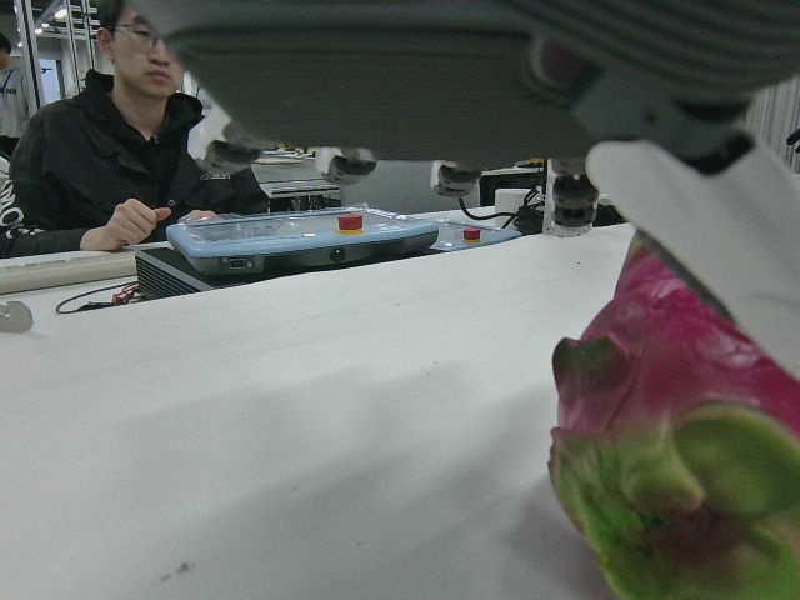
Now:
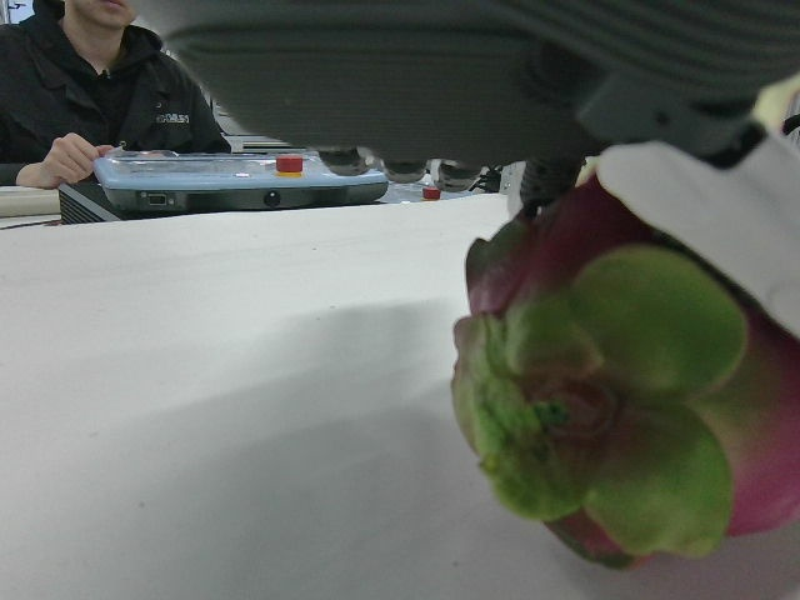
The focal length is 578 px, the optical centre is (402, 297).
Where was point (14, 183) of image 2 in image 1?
[78, 247]
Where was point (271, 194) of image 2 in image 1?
[336, 251]
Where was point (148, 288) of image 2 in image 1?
[272, 354]
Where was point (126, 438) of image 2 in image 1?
[319, 491]
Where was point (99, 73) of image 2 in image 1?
[147, 139]
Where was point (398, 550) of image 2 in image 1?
[567, 571]
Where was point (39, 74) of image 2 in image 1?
[94, 144]
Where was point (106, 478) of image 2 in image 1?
[320, 525]
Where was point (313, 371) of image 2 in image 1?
[442, 424]
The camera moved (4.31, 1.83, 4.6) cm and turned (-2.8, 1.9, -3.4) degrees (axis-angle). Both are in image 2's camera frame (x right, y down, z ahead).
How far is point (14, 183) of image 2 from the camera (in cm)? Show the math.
In image 1: (78, 247)
Lens distortion: small
With the camera's turn undone = (78, 247) rotated by (2.8, -1.9, 3.4) degrees = (55, 197)
Parallax in x = 55 − 14 = 41 px
Pixels from centre = 55 − 402 = -347 px
Depth = (focal length × move right − pixels from centre × move ahead) / parallax = (578 × 4.31 − (-347) × 4.6) / 41 = (2491.18 − (-1596.2)) / 41 = 4087.38 / 41 = 99.7 cm
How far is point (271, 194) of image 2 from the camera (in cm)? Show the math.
In image 1: (336, 251)
Lens distortion: small
With the camera's turn undone = (336, 251) rotated by (2.8, -1.9, 3.4) degrees = (320, 218)
Parallax in x = 320 − 271 = 49 px
Pixels from centre = 320 − 402 = -82 px
Depth = (focal length × move right − pixels from centre × move ahead) / parallax = (578 × 4.31 − (-82) × 4.6) / 49 = (2491.18 − (-377.2)) / 49 = 2868.38 / 49 = 58.5 cm
